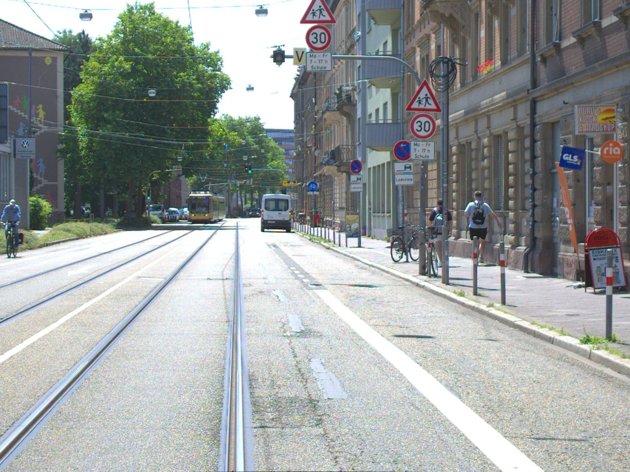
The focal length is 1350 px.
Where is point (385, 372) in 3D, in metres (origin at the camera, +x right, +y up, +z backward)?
(0.65, -1.26, -12.53)

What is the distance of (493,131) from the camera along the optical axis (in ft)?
122

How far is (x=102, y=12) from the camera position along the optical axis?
5042cm

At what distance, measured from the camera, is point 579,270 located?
27.2 metres

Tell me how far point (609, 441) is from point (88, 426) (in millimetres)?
3554

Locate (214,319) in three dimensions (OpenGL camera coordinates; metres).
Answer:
(-1.36, -1.12, -18.17)

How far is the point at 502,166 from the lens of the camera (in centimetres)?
3583

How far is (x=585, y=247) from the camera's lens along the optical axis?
2690 centimetres

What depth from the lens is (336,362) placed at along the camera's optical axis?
13.2m

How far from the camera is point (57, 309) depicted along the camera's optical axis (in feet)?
62.1

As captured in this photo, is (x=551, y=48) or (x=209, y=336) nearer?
(x=209, y=336)

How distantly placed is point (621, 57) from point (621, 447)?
53.1 feet

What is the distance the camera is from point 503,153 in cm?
3580

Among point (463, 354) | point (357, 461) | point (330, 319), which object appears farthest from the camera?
point (330, 319)

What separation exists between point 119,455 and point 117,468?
50 cm

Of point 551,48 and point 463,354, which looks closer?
point 463,354

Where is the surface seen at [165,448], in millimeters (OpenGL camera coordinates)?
(-942, -1334, -8518)

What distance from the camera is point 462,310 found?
2068 centimetres

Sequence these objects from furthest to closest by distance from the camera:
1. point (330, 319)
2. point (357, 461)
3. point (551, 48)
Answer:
point (551, 48) → point (330, 319) → point (357, 461)

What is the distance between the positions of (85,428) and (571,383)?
16.4ft

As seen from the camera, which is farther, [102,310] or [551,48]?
[551,48]

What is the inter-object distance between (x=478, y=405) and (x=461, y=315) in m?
9.37

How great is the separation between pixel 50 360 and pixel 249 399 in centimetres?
314
